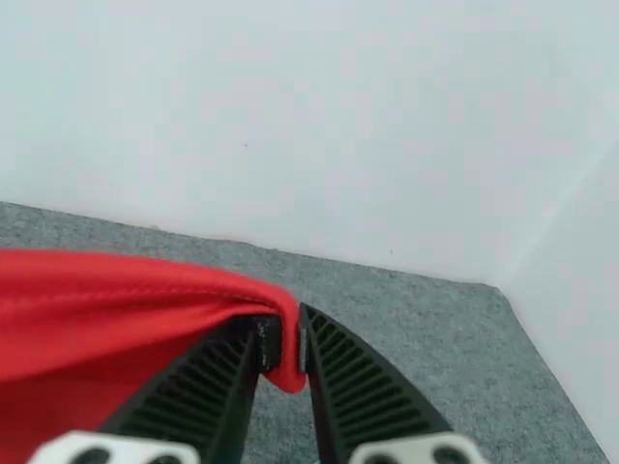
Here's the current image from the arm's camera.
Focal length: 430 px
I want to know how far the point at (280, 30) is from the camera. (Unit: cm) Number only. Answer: 41.0
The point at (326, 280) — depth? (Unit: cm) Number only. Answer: 51.3
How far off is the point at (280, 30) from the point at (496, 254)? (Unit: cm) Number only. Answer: 44.2
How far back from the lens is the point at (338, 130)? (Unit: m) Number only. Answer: 0.481
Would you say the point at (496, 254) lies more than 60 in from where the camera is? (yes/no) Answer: No.
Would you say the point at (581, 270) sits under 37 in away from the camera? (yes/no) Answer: Yes.
